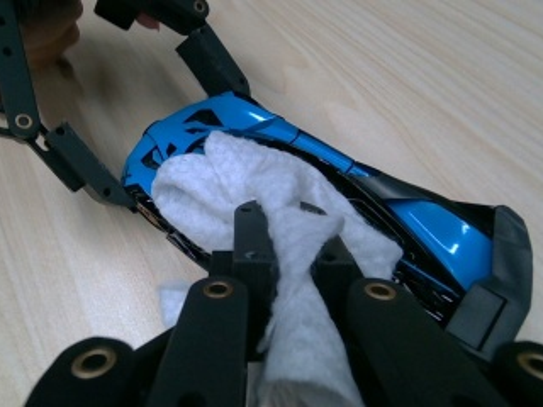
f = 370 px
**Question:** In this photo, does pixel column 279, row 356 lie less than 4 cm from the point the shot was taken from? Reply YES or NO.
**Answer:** NO

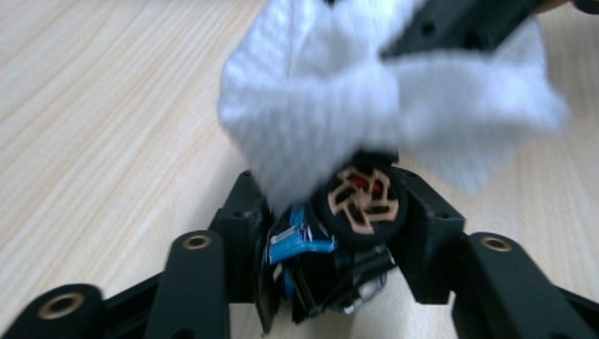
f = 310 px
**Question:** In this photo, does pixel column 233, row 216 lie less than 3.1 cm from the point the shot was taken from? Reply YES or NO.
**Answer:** NO

